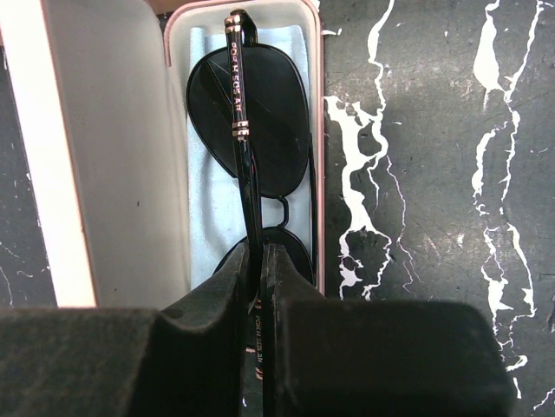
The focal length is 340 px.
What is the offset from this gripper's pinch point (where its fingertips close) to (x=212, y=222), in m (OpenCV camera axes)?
(-0.025, -0.011, 0.023)

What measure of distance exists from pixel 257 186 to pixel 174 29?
0.079 meters

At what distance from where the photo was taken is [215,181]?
16.7 cm

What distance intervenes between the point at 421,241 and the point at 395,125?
53 millimetres

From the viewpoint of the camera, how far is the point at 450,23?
0.435 ft

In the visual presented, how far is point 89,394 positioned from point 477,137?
155 mm

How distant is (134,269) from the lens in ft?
0.463

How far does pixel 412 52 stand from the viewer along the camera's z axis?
5.45 inches

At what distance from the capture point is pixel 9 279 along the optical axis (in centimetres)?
23.0

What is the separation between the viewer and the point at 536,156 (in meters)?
0.135

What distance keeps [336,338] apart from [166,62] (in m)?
0.152

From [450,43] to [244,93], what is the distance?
8.5 cm

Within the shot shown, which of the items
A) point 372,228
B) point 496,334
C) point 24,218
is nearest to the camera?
point 496,334

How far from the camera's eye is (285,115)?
0.456 ft

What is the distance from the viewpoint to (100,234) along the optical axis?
0.382ft

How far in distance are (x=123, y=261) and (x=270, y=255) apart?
59 millimetres

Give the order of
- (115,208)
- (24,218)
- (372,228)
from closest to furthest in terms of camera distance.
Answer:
1. (115,208)
2. (372,228)
3. (24,218)

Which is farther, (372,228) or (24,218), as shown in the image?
(24,218)

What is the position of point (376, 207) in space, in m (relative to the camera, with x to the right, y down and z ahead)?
(0.045, -0.002, 0.156)

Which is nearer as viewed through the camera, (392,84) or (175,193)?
(392,84)

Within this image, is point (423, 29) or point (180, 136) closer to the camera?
point (423, 29)

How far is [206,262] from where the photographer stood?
178 mm

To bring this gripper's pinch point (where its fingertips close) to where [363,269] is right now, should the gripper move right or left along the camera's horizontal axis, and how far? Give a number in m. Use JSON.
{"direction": "right", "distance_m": 0.049}

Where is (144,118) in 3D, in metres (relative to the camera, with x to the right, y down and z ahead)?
(-0.056, -0.039, 0.143)

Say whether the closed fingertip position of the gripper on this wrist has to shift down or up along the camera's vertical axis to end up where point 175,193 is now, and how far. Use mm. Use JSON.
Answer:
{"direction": "up", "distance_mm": 26}

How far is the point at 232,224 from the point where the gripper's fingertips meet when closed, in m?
0.027

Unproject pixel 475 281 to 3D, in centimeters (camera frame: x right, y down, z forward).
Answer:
(8.9, 3.1, 15.3)
